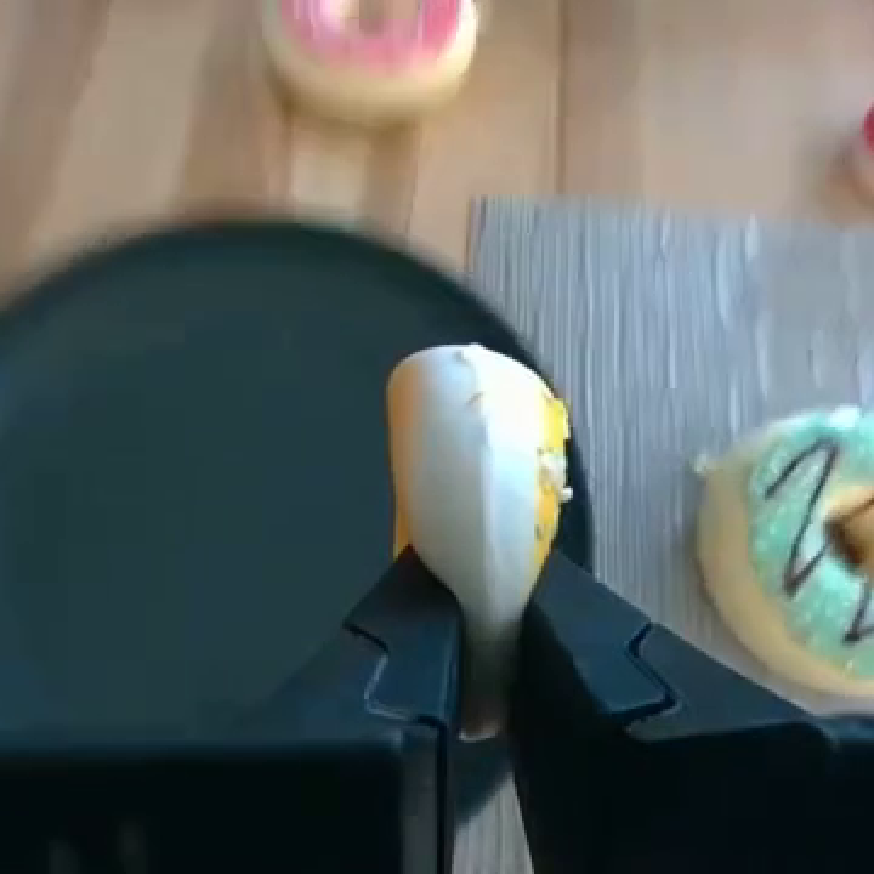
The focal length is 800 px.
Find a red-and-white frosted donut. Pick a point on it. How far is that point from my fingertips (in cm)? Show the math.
Where the fingertips would meet: at (488, 570), depth ~ 10.9 cm
Red-and-white frosted donut: at (372, 76), depth ~ 29.1 cm
Forward = object depth - fingertip depth = 29.1 - 10.9 = 18.2 cm
Right of the fingertips ~ -2.5 cm
Down from the fingertips ~ -15.1 cm
Straight-line distance = sqrt(forward**2 + right**2 + down**2) = sqrt(18.2**2 + (-2.5)**2 + (-15.1)**2) = 23.8 cm
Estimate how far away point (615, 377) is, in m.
0.27
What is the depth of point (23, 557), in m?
0.23
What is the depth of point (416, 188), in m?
0.29
